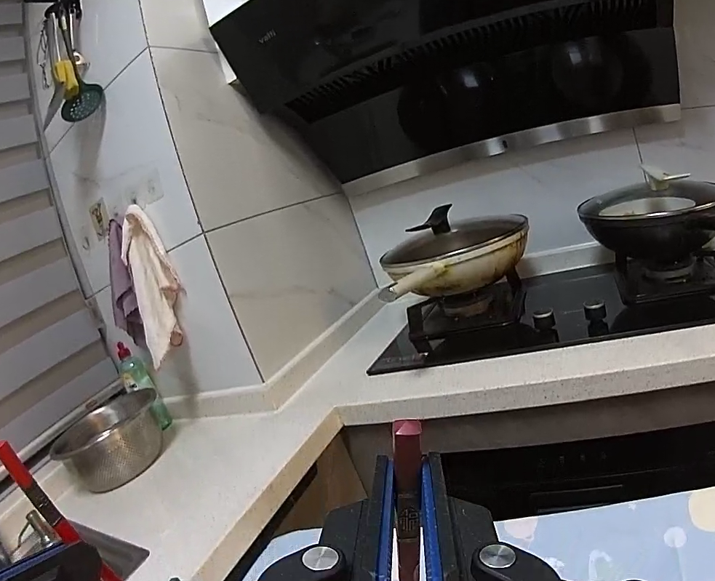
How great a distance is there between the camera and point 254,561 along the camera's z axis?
504 millimetres

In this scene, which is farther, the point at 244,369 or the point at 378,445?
the point at 244,369

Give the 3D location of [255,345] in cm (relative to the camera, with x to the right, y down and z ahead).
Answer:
(-19.2, 9.8, 83.1)

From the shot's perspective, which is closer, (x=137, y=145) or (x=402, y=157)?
(x=137, y=145)

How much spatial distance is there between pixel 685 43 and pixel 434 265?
87.5 cm

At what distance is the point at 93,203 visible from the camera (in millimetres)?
892

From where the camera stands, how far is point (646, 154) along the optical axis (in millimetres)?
905

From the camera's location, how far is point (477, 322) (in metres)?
0.86

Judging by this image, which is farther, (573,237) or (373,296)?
(373,296)

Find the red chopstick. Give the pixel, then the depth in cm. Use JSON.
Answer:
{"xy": [41, 502], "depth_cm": 12.9}

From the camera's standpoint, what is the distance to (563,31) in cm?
74.1

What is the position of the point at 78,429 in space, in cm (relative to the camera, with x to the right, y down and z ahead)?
(-61.8, 27.2, 81.5)

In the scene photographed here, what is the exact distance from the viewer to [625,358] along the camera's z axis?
56.0 cm

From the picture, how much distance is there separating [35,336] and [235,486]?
65.6cm

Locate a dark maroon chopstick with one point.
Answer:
(406, 568)

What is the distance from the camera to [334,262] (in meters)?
1.14

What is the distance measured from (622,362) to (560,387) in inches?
3.88

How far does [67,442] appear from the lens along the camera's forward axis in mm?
765

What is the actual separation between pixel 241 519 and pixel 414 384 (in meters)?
0.36
